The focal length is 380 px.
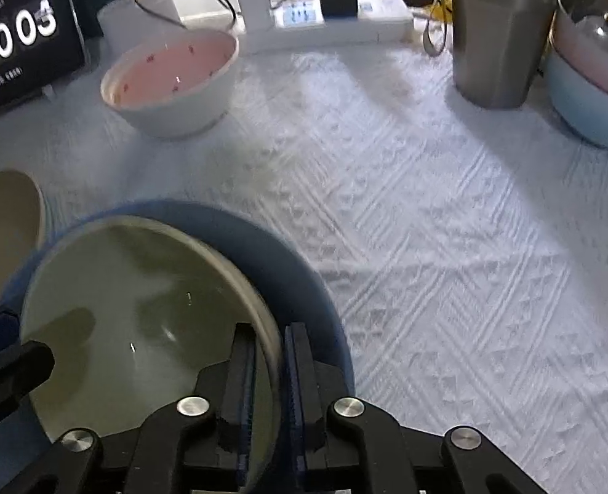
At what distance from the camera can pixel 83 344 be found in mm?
138

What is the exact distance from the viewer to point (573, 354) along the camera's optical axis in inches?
6.92

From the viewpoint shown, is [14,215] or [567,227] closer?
[567,227]

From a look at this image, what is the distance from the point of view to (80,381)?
13.6 centimetres

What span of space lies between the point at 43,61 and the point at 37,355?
16.47 inches

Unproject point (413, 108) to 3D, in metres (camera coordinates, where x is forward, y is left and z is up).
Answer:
(0.287, -0.092, 0.112)

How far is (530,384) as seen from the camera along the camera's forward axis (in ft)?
0.569

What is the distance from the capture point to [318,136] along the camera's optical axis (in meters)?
0.281

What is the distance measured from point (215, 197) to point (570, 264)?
0.819 ft

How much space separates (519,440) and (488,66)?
262 mm

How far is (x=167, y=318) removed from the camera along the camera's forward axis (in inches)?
5.85

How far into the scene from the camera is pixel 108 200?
0.270 m

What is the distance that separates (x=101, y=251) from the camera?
0.424 ft

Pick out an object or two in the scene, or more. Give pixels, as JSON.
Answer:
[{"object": "blue plate", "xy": [306, 275]}]

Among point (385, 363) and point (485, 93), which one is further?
point (485, 93)

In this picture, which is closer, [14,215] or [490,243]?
[490,243]

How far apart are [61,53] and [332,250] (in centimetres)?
40.6

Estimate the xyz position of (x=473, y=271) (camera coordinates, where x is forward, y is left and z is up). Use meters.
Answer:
(0.213, -0.103, -0.015)
